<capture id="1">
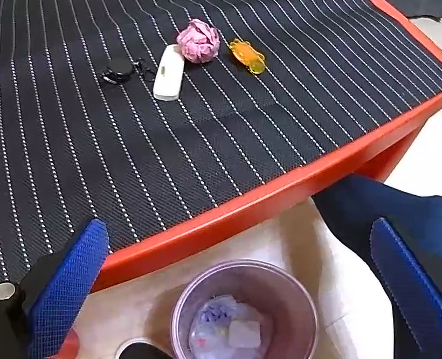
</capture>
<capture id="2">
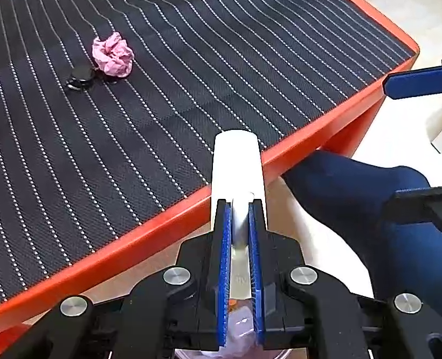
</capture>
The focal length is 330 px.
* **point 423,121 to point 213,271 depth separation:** 88 cm
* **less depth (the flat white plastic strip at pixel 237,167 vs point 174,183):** the flat white plastic strip at pixel 237,167
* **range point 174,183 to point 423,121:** 103 cm
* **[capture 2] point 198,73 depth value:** 31 cm
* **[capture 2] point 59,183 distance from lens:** 24 cm
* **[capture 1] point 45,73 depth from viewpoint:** 28 cm
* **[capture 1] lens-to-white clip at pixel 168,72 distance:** 28 cm
